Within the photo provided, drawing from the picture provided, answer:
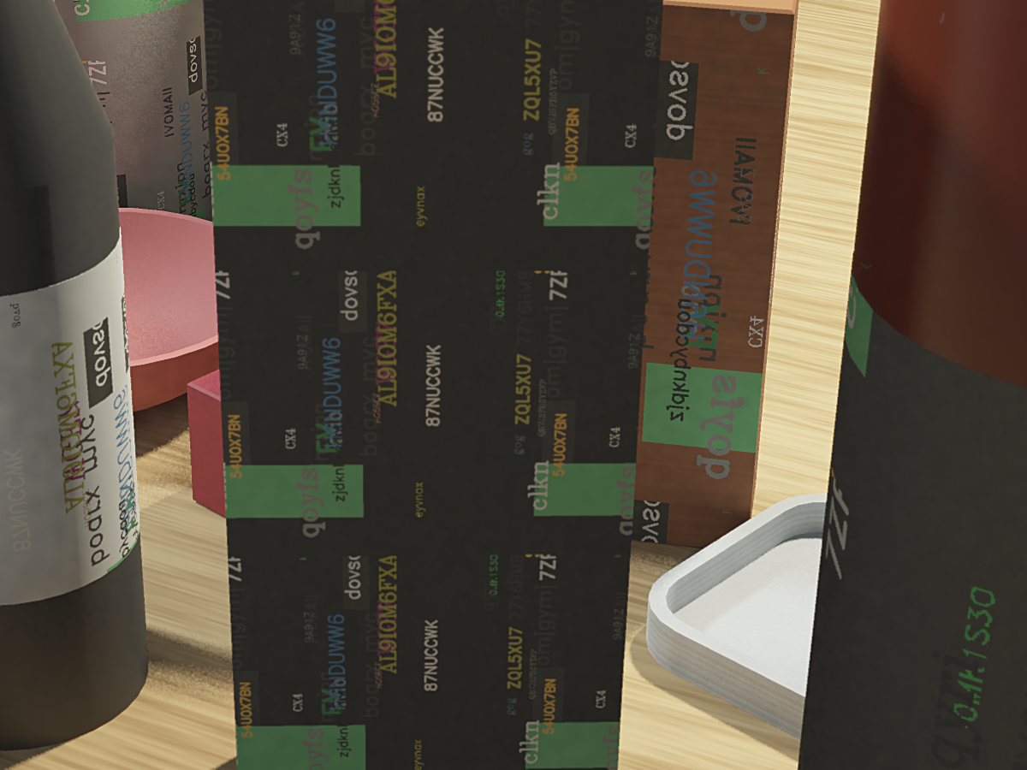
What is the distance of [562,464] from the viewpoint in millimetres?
391

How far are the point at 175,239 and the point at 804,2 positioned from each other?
1.315 ft

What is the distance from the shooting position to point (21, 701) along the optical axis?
49.9 cm

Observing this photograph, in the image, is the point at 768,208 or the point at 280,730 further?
the point at 768,208

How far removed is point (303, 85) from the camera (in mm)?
355

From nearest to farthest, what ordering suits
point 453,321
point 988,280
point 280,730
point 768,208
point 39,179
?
point 988,280, point 453,321, point 280,730, point 39,179, point 768,208

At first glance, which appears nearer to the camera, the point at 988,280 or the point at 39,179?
the point at 988,280

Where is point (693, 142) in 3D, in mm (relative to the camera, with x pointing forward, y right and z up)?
(533, 44, 59)

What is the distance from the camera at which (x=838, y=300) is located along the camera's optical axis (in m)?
0.722

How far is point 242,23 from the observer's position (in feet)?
1.145

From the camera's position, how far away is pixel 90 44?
68.0 cm

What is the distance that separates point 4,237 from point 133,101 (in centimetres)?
25.5

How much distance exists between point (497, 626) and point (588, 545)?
2.4 centimetres

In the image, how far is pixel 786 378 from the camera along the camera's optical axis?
674mm

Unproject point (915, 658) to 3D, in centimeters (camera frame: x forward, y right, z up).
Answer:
(37.6, 6.9, -4.7)

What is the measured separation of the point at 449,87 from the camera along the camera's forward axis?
35.6 cm

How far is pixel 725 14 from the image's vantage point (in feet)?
1.696

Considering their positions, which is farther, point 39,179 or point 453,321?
point 39,179

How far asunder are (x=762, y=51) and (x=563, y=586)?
171 millimetres

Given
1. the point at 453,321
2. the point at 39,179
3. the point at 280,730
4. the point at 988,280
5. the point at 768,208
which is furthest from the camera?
the point at 768,208

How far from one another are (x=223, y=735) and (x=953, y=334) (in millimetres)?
231

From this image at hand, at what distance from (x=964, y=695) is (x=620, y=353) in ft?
0.270

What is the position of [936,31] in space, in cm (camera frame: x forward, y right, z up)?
(33.4, 6.4, 5.4)
